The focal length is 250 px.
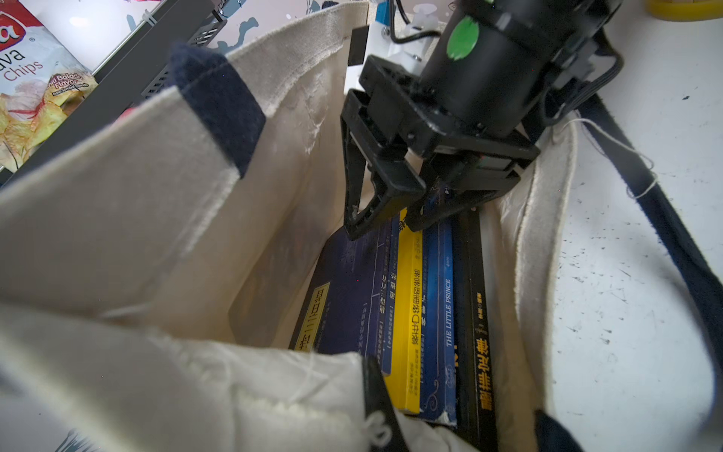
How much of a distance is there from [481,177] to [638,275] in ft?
0.486

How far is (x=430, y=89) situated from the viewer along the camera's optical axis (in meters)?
0.126

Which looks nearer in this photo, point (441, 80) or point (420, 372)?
point (441, 80)

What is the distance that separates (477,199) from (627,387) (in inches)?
5.49

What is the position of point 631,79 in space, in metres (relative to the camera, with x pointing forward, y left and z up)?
(0.249, -0.268, 0.131)

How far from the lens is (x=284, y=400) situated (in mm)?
65

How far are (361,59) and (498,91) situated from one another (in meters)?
0.103

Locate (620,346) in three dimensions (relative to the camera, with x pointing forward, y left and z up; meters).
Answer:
(0.165, -0.171, -0.077)

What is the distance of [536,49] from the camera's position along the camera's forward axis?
0.323 ft

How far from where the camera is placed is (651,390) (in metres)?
0.149

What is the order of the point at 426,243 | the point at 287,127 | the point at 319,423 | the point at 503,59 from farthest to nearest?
1. the point at 426,243
2. the point at 287,127
3. the point at 503,59
4. the point at 319,423

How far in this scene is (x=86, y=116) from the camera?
13.49 inches

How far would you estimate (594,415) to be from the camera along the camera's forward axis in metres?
0.158

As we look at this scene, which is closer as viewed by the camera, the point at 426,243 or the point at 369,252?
the point at 426,243

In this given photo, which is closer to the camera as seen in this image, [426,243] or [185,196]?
[185,196]

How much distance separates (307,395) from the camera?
0.068 m

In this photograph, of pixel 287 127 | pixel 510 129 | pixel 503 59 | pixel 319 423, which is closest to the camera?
pixel 319 423

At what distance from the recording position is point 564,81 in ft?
0.358

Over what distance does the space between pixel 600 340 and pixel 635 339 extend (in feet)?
0.058

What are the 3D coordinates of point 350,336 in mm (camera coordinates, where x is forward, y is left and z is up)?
(222, 9, -95)

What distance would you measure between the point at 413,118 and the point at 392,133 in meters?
0.013

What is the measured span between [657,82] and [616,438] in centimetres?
28.1

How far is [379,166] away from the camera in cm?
12.2
